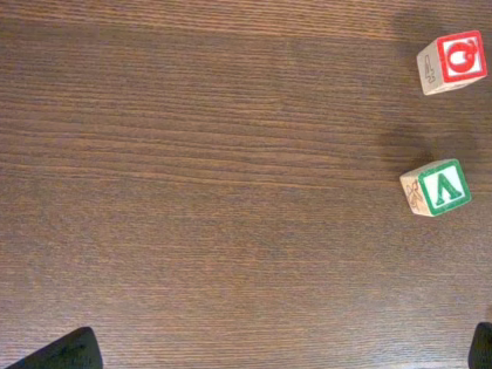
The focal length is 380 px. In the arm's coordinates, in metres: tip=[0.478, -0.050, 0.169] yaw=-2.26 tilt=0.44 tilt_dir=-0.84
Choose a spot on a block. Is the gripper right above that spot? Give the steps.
Block: pixel (452, 65)
Spot straight below the gripper: (269, 253)
Error right in the picture ~ 0.115 m
Error up in the picture ~ 0.125 m
Picture right, in the arm's axes = (cos(yaw), sin(yaw)) = (cos(-2.26), sin(-2.26)) = (-0.636, -0.772)
Picture up, in the arm's axes = (-sin(yaw), cos(yaw)) = (0.772, -0.636)
Move = error right * picture right + error up * picture up = 0.115 * (-0.636, -0.772) + 0.125 * (0.772, -0.636) = (0.023, -0.168) m
Goal = tip + move = (0.478, -0.050) + (0.023, -0.168) = (0.501, -0.218) m
Length of the move = sqrt(0.023**2 + (-0.168)**2) = 0.170 m
Lined up (within 0.02 m)? 0.170 >= 0.02, so no
